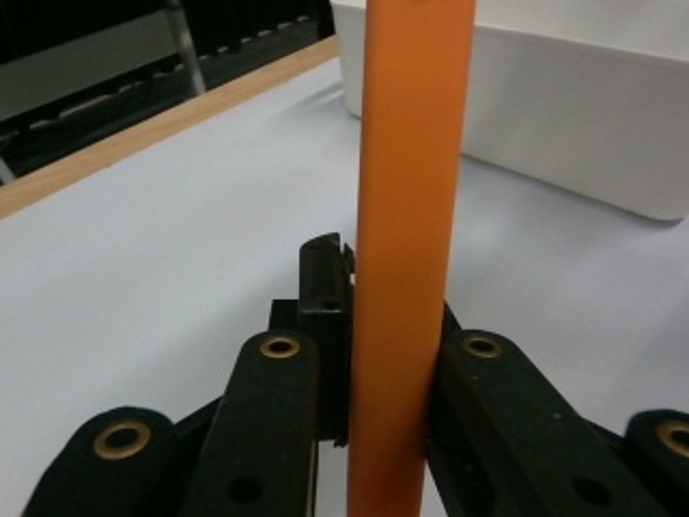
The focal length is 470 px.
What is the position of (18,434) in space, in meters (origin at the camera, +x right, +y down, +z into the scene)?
(-0.156, 0.084, 0.211)

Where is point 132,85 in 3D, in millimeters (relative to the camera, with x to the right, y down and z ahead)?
(-951, -777, 2023)

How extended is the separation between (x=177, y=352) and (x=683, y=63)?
0.931 ft

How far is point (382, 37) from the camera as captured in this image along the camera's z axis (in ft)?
0.203

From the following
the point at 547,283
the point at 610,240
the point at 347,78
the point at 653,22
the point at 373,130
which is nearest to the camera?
the point at 373,130

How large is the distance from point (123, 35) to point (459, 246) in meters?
1.665

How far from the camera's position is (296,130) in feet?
1.324

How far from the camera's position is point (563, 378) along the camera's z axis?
8.62 inches

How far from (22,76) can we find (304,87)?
54.35 inches

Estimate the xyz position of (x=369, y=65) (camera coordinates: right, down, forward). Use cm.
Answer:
(0.3, -2.6, 6.4)

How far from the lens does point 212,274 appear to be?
11.05 inches

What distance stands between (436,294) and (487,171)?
28.6cm

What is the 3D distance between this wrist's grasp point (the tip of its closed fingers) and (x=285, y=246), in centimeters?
18.7

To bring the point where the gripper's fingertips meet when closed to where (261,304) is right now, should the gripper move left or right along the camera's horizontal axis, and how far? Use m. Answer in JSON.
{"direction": "left", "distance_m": 0.049}

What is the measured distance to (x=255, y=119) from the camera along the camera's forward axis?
0.426 metres

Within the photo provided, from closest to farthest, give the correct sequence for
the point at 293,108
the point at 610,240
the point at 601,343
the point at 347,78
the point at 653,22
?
1. the point at 601,343
2. the point at 610,240
3. the point at 653,22
4. the point at 347,78
5. the point at 293,108

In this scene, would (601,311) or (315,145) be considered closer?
(601,311)

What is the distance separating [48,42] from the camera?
4.905ft

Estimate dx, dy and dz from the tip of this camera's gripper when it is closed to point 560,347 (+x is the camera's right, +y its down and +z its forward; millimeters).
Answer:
(101, 40, 118)

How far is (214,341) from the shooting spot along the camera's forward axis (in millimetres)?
245

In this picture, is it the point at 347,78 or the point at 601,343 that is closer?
the point at 601,343

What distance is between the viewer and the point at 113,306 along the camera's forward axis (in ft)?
0.874

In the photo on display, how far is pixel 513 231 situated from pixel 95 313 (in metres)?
0.254

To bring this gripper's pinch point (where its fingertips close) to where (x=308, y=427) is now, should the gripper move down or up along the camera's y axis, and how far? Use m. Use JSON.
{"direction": "down", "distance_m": 0.019}

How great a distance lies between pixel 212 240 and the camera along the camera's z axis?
30.4cm
